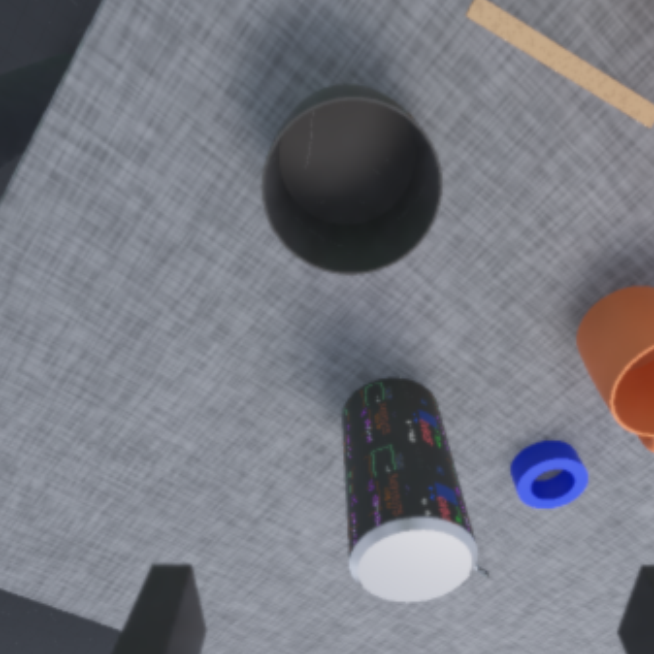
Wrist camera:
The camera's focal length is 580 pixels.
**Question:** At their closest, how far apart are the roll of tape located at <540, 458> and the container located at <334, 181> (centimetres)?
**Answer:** 21 centimeters

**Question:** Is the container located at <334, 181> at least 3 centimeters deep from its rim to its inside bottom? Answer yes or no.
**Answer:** Yes

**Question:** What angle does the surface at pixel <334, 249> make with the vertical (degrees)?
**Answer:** 4°

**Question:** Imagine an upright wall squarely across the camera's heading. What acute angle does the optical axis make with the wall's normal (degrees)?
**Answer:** 58°

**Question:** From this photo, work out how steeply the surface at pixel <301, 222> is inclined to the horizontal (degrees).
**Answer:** 84°

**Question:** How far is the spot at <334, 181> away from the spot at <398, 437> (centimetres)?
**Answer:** 14 centimeters

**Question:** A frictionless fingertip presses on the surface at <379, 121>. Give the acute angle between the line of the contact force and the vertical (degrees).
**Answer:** 0°

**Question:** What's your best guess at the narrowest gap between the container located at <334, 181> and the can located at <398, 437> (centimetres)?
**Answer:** 10 centimeters

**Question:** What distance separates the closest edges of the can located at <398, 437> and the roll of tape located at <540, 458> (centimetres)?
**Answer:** 7 centimeters

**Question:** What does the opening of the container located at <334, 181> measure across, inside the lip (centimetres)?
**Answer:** 8 centimeters

